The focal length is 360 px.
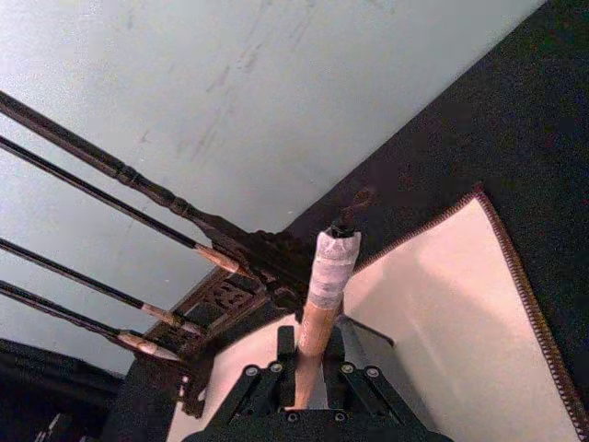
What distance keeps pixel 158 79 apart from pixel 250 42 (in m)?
0.109

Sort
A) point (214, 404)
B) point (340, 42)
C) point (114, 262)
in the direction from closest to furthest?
point (340, 42), point (214, 404), point (114, 262)

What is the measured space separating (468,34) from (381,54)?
0.252ft

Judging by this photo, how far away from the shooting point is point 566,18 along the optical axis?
10.44 inches

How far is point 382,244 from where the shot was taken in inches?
12.48

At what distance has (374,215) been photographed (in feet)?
1.145

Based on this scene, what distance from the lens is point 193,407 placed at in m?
0.443

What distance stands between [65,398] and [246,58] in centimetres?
98.1

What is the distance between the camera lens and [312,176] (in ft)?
1.476

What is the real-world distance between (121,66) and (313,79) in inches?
7.85

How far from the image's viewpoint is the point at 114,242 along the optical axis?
586 millimetres

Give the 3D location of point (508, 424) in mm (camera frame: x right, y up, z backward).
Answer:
(101, -95, -168)

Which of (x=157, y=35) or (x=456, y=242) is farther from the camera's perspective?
(x=157, y=35)

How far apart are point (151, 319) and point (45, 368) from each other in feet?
1.303

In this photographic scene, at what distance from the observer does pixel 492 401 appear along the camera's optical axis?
179 millimetres

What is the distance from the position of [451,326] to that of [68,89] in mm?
440

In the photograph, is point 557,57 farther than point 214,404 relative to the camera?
No

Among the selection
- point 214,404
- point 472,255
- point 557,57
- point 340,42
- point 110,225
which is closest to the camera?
point 472,255

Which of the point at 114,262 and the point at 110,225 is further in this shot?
the point at 114,262

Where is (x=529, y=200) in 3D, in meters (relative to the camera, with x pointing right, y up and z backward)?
(0.145, 0.013, -0.219)

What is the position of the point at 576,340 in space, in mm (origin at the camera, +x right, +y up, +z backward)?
(130, -54, -165)

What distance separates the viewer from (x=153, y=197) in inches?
9.99

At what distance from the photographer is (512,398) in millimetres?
173
